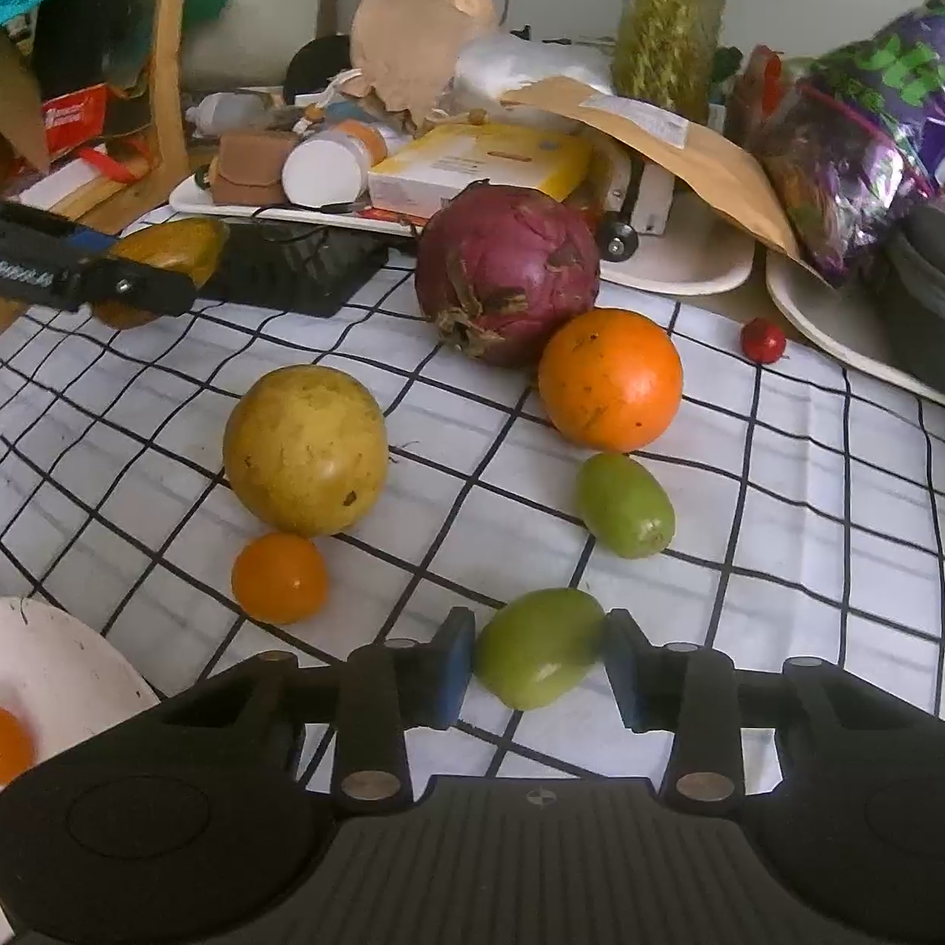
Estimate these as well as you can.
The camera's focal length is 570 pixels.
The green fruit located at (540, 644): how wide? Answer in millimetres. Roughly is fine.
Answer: 37 mm
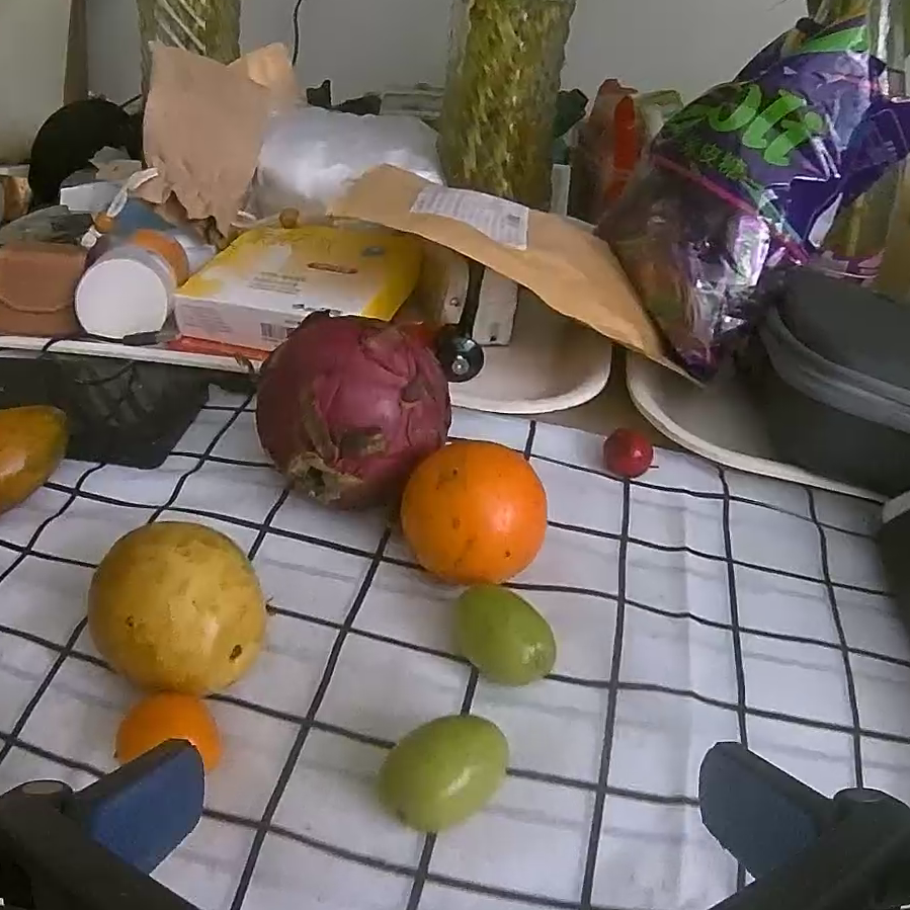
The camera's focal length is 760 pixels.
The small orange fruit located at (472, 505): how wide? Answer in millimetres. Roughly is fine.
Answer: 50 mm
